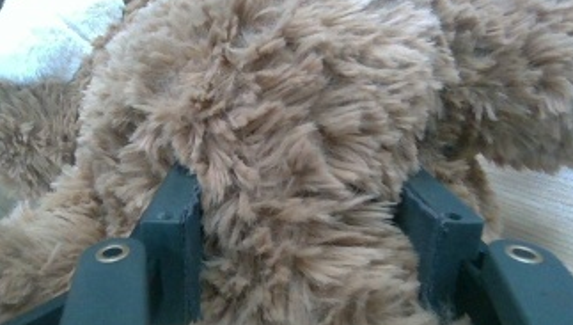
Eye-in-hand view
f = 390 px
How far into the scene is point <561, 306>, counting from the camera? Approximately 5.9cm.
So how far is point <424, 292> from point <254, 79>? Approximately 5.7cm.
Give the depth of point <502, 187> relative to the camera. Approximately 17.7cm.
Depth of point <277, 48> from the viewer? Approximately 8.6cm.
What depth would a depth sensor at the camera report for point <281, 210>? Approximately 8.1cm.
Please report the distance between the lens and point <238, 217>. Approximately 8.0cm.
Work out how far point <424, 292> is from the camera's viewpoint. Approximately 7.9cm.
